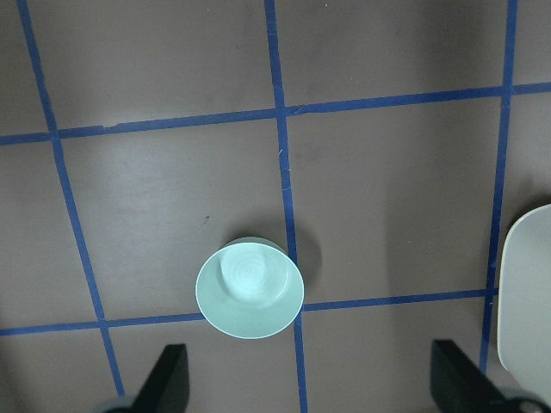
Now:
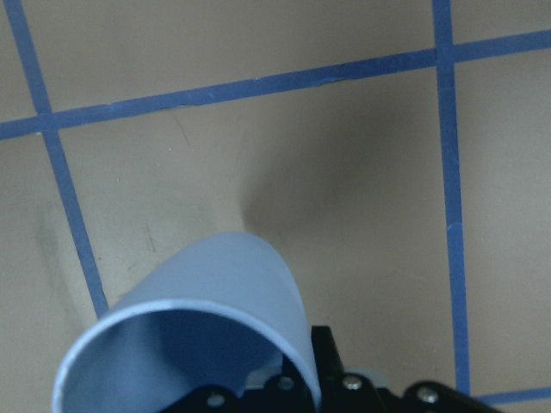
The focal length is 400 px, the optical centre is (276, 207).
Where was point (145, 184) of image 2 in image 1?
out of view
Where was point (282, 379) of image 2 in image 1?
on the gripper
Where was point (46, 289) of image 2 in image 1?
out of view
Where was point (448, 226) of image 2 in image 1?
out of view
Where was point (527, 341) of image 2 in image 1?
out of view
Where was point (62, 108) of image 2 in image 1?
out of view
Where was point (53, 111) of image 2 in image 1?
out of view
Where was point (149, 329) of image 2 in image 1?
out of view
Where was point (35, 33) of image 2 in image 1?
out of view
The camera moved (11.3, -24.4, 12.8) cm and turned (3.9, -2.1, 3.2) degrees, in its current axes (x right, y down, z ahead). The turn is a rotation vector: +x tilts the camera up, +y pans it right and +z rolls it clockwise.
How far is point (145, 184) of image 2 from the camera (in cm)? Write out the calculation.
Same point in image 1: out of view, so can't triangulate
Estimated depth ≈ 24.4 cm
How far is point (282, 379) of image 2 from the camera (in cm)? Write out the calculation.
Same point in image 1: it moves with the camera, so can't triangulate
Estimated depth ≈ 11.5 cm
